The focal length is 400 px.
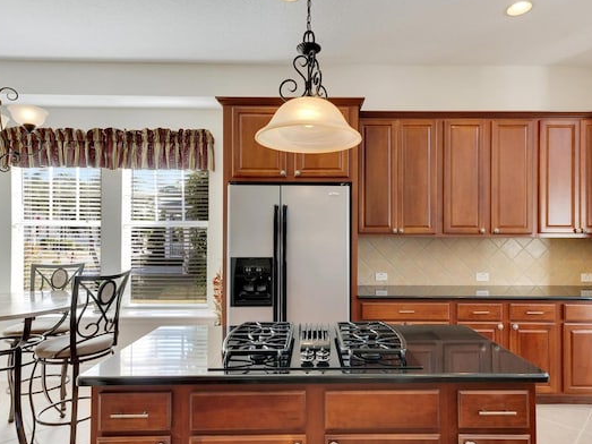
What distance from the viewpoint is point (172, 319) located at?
3.92m

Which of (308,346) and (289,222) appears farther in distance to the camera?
(289,222)

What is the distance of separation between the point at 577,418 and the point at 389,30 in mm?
3289

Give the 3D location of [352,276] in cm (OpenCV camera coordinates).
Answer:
(45, 43, 309)

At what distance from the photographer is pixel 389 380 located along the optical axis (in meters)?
1.29

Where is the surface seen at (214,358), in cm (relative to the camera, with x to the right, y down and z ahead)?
(-30, 51, 149)

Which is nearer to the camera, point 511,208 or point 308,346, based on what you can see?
point 308,346

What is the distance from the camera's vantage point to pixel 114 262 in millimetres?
4104

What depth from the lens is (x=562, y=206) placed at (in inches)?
132

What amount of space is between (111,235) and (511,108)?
409 centimetres

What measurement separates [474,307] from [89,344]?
9.30 ft

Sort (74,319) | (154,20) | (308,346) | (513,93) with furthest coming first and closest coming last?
(513,93) → (154,20) → (74,319) → (308,346)

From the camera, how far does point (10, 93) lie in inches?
146

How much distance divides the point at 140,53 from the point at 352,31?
5.98 feet

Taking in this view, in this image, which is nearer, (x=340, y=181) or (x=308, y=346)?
(x=308, y=346)

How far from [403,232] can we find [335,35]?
5.61ft

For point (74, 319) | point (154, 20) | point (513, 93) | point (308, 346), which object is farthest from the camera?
point (513, 93)

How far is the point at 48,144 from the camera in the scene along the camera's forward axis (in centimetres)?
394

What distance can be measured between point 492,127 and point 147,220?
3436 millimetres

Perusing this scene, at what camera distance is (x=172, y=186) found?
13.6 feet

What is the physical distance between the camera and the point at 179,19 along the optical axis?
9.66ft

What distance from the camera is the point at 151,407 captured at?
133 cm

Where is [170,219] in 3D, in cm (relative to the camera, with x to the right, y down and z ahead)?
(-129, -3, 416)
